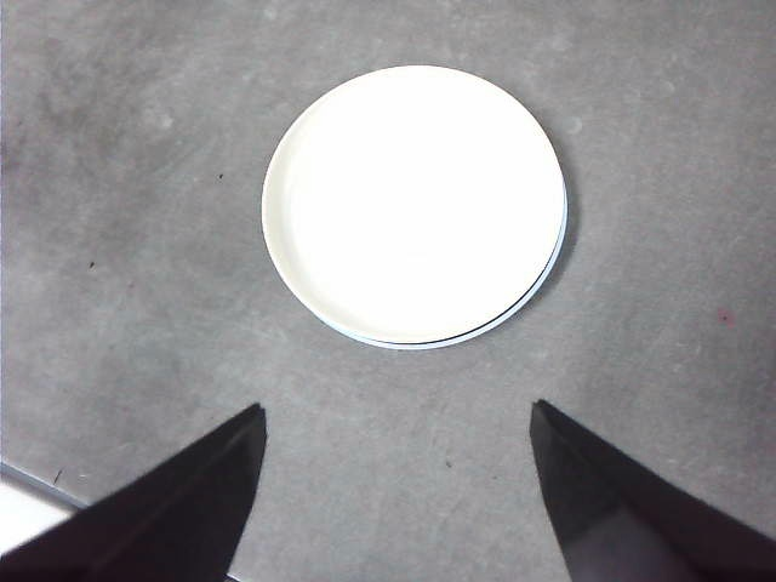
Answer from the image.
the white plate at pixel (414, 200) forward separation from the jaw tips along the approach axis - 11.6 inches
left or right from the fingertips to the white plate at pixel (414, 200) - Right
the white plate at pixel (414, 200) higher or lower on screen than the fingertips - Higher
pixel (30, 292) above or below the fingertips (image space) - Above
